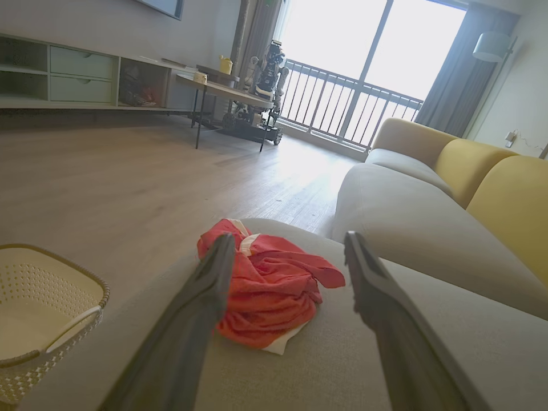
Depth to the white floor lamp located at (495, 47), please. 7.6 feet
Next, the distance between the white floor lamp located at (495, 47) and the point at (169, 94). 9.4 feet
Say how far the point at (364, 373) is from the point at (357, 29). 12.0 feet
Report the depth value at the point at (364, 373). 0.9 feet
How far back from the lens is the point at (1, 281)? 2.0 feet
